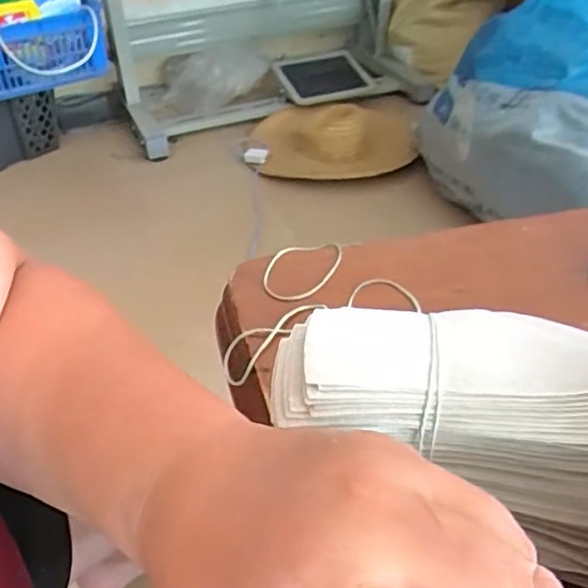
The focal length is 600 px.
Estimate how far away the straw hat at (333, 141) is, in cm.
149.4
